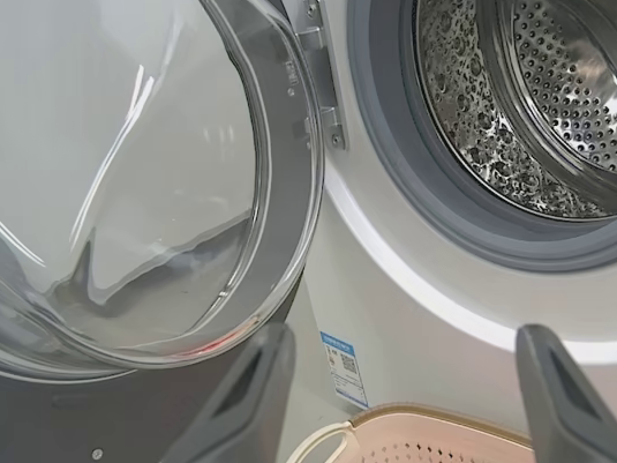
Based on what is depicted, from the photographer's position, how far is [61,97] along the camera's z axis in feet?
0.98

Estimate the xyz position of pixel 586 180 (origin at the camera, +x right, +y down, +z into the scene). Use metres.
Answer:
(0.192, -0.036, 0.382)

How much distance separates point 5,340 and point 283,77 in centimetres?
24.4

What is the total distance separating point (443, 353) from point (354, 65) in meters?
0.27

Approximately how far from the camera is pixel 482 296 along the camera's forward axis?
473mm

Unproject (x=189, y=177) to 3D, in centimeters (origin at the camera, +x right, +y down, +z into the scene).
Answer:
(-7.3, -3.2, 36.0)

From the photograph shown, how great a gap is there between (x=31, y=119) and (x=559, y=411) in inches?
11.00

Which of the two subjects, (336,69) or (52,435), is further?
(336,69)

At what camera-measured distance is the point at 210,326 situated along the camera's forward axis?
364 mm

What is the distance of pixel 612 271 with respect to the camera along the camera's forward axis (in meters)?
0.37

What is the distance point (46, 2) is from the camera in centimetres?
29.2

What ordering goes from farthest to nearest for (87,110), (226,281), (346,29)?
(346,29), (226,281), (87,110)

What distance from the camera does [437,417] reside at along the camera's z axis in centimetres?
50.3

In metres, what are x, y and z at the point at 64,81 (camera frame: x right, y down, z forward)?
(-0.119, -0.073, 0.299)

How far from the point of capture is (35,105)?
290 mm

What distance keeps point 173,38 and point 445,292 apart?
30.4 centimetres

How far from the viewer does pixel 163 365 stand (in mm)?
334

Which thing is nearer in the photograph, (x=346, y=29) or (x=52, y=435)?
(x=52, y=435)

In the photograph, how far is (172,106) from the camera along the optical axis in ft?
1.14

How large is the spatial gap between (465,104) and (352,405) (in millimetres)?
443

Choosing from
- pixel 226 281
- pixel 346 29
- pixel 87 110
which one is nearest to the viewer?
pixel 87 110

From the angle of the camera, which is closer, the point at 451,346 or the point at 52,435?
the point at 52,435
